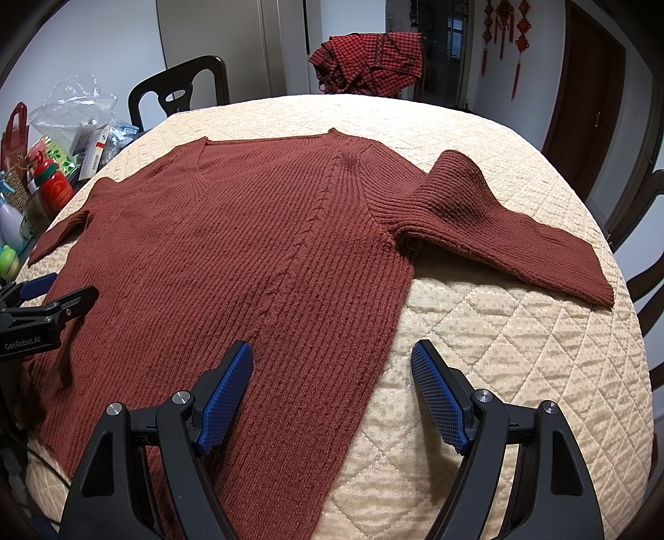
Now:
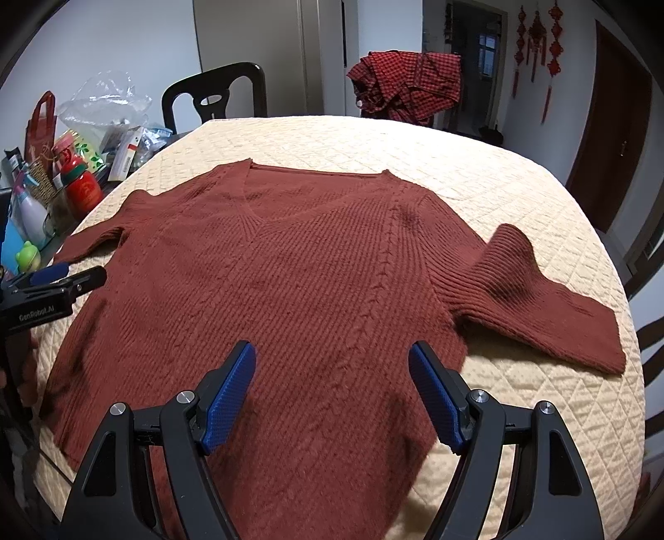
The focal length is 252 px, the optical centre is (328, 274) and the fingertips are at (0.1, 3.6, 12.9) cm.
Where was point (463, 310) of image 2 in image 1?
[402, 227]
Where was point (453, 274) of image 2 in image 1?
[393, 200]
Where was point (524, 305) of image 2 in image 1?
[479, 227]
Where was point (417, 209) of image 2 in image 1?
[360, 154]
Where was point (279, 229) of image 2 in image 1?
[225, 186]
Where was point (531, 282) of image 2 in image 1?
[485, 206]
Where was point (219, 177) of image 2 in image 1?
[176, 156]
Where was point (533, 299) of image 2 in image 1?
[491, 224]
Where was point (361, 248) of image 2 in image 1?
[300, 190]
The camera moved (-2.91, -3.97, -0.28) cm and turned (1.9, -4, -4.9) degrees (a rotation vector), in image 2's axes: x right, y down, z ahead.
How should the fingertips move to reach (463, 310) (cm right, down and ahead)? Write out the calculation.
In image 1: (402, 227)
Lens distortion: too large to triangulate
Depth by eye ≈ 13.7 cm
Right of the camera ≈ 8.2 cm
Down from the camera ≈ 2.2 cm
Offset = (right, down, depth) - fingertips = (8.2, 2.2, 13.7) - (0.1, 3.6, 12.9) = (8.1, -1.4, 0.8) cm
Between the fingers? no
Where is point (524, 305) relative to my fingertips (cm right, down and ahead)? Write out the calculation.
In image 1: (479, 227)
Lens distortion: too large to triangulate
Depth by eye ≈ 14.3 cm
Right of the camera ≈ 14.3 cm
Down from the camera ≈ 2.2 cm
Offset = (right, down, depth) - fingertips = (14.3, 2.2, 14.3) - (0.1, 3.6, 12.9) = (14.2, -1.4, 1.4) cm
Between the fingers? no
